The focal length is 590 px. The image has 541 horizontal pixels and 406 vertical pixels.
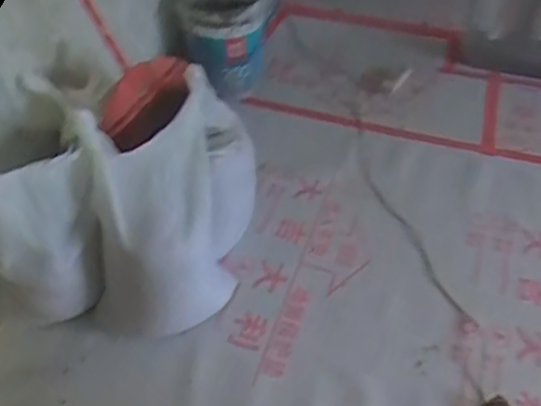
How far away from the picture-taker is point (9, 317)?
1437mm

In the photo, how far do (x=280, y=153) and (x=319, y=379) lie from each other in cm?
80.2

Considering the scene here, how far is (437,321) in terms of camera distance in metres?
1.532

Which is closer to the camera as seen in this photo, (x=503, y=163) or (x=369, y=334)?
(x=369, y=334)

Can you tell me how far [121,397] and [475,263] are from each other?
1.007 m

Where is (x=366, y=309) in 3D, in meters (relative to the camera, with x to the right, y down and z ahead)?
(0.253, 0.281, 1.542)

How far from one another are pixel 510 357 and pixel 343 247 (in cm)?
51.1

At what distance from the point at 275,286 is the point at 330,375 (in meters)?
0.293

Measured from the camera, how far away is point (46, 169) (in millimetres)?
1247

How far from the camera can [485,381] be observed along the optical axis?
141.9cm

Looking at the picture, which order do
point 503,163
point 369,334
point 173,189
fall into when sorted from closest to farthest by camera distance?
point 173,189
point 369,334
point 503,163

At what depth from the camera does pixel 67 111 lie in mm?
1496

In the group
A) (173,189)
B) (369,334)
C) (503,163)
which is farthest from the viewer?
(503,163)

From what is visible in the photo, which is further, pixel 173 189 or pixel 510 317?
pixel 510 317

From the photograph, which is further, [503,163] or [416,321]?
[503,163]

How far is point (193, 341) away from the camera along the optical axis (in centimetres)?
147.3

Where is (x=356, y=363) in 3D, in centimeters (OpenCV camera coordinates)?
(21.4, 40.1, 146.0)

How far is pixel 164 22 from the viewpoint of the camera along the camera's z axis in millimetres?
2009

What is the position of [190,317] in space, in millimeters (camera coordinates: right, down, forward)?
(-199, 284, 1463)

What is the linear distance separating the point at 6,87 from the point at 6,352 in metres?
0.639

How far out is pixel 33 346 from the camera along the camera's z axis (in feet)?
4.792

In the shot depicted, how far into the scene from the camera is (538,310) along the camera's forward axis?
154.6cm

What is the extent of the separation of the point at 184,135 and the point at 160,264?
315 mm
